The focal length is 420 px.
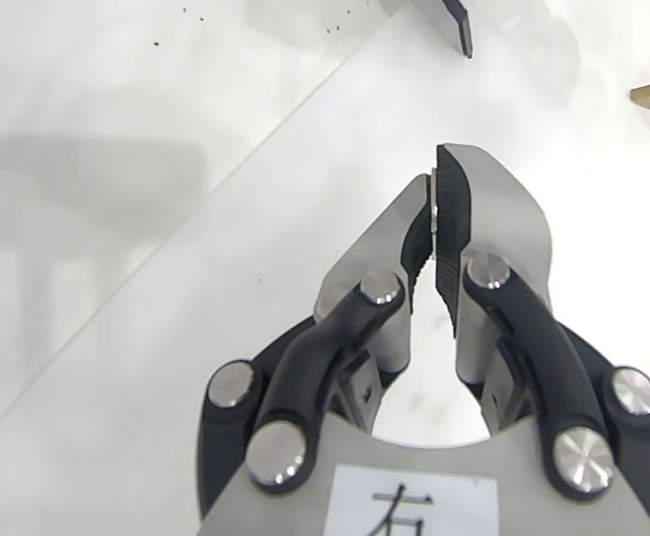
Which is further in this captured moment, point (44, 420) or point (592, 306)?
point (592, 306)

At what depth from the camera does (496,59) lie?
17.5 cm

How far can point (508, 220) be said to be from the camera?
0.087 metres

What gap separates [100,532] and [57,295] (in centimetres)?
8.1

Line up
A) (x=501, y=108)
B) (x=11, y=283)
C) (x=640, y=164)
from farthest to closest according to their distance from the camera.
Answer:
1. (x=640, y=164)
2. (x=501, y=108)
3. (x=11, y=283)

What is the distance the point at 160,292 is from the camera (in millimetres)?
159

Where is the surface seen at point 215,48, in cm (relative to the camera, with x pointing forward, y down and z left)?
(15.2, -8.3, 4.2)

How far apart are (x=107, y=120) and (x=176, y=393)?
97 mm

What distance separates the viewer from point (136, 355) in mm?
160

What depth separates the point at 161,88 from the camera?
15.1 cm

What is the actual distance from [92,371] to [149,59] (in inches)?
4.27

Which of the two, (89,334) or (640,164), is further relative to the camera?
(640,164)

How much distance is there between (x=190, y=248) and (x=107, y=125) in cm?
5.1

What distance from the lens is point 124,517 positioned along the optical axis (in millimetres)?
165

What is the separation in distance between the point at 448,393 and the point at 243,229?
0.112 meters

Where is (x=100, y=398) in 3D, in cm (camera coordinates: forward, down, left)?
(15.9, 4.2, 7.3)

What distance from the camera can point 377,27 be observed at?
0.162 m

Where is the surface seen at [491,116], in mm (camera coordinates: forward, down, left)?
(178, -71, -80)

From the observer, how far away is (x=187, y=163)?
0.155m

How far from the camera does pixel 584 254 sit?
19.8 centimetres

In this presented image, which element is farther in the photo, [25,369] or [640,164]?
[640,164]

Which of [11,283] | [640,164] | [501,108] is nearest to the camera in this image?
[11,283]

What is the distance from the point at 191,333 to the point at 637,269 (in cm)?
23.0
